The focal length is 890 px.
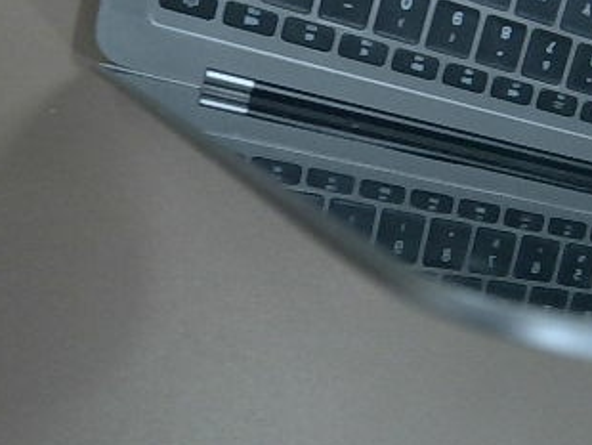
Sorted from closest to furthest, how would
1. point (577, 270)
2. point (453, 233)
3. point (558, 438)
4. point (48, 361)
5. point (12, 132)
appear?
1. point (12, 132)
2. point (48, 361)
3. point (453, 233)
4. point (577, 270)
5. point (558, 438)

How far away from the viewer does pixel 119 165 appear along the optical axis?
0.874ft

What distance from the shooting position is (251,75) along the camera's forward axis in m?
0.26

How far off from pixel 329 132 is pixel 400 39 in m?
0.04

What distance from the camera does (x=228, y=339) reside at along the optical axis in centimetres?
29.3

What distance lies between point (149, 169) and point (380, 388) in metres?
0.12

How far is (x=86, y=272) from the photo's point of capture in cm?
27.1

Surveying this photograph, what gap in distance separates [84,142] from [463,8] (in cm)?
12.6

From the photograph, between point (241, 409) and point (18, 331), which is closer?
point (18, 331)

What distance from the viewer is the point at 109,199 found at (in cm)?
26.8

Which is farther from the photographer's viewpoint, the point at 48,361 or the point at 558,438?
the point at 558,438

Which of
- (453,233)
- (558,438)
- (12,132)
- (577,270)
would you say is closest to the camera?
(12,132)

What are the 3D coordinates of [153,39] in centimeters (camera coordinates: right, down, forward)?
(-4.1, -5.2, 25.2)

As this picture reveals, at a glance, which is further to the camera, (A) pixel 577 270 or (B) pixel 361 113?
(A) pixel 577 270

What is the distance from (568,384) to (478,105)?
0.12m

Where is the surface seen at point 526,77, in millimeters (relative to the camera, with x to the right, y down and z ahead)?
(78, -49, 296)

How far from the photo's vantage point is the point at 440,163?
29.5 cm

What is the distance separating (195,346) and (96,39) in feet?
0.34

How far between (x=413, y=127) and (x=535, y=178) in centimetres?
5.4

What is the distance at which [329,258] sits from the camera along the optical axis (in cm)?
29.8

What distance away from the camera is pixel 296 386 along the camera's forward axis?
0.31 m

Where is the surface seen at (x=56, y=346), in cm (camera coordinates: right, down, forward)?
(-7.3, 3.7, 27.4)

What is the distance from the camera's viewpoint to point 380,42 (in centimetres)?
27.5
